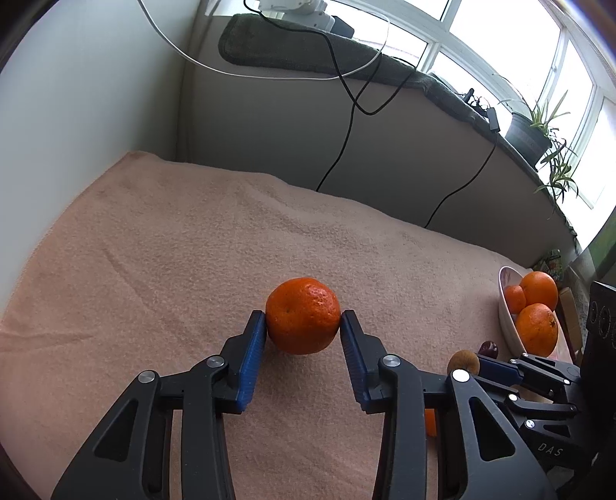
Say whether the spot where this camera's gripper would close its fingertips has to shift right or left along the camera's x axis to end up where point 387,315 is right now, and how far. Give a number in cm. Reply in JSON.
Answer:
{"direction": "right", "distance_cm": 6.4}

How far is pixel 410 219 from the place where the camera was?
1.457ft

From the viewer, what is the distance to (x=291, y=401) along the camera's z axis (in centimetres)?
11.1

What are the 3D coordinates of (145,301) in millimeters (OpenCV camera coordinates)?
(-96, 28, 119)

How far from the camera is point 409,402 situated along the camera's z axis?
0.056 meters

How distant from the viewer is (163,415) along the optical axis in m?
0.056

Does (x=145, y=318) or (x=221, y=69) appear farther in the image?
(x=221, y=69)

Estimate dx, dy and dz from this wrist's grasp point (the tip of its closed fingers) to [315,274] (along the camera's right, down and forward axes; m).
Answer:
(0.009, -0.021, 0.045)

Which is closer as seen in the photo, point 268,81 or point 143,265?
point 143,265

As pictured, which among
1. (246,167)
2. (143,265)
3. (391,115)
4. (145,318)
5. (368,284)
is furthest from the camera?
(246,167)

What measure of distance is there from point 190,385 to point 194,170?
0.703ft

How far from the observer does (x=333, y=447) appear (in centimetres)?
9.6

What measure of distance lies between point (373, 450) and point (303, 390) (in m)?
0.059

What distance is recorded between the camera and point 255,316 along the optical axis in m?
0.114

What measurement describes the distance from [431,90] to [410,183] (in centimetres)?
17.6

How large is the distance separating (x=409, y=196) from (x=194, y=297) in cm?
40.5

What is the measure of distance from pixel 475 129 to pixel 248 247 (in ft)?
1.436

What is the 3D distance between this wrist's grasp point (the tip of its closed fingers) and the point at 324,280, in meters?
0.050

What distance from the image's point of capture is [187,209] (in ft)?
0.588

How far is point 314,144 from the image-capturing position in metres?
0.340

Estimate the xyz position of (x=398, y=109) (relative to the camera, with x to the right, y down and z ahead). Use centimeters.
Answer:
(14.6, -22.5, 29.4)

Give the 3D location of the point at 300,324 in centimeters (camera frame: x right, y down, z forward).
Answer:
(-0.2, 3.2, 10.7)

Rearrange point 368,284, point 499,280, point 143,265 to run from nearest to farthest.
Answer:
point 143,265, point 368,284, point 499,280

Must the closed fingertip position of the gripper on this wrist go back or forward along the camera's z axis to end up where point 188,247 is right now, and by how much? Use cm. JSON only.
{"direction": "forward", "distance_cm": 2.5}

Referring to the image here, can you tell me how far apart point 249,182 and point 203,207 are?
0.198 ft

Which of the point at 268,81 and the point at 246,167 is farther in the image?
the point at 246,167

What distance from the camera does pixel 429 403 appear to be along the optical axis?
0.062m
